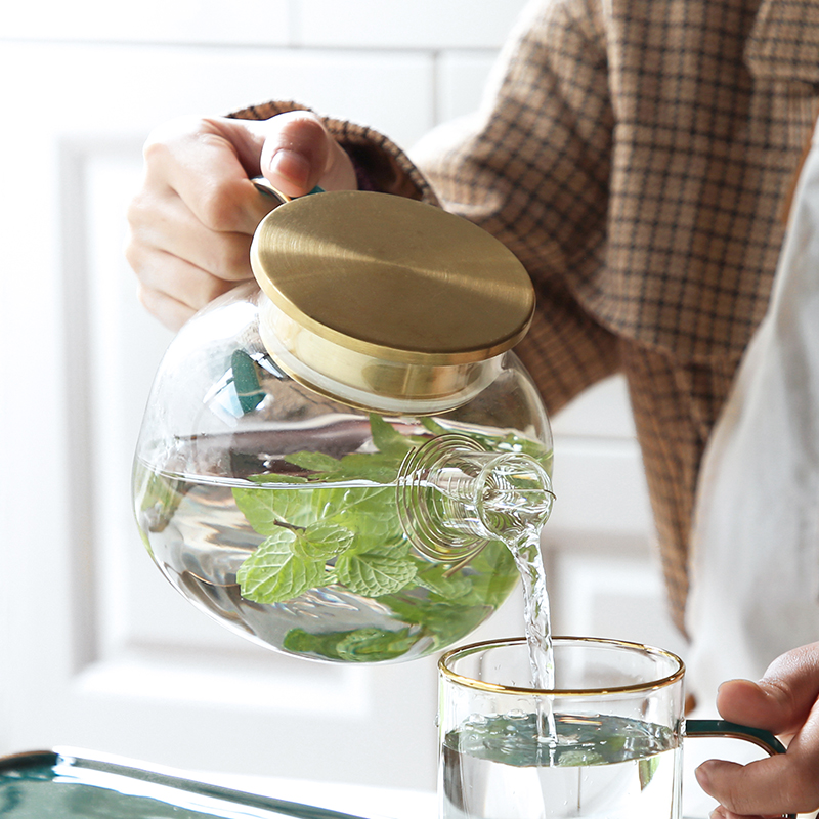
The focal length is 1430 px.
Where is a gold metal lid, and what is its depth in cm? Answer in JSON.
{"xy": [388, 294], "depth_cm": 45.8}
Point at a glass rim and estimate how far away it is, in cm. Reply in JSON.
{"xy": [559, 691], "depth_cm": 42.1}
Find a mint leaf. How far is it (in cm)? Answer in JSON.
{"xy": [351, 644], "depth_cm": 51.2}
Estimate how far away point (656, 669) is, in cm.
47.1
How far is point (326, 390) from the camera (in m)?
0.472
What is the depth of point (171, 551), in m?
0.515
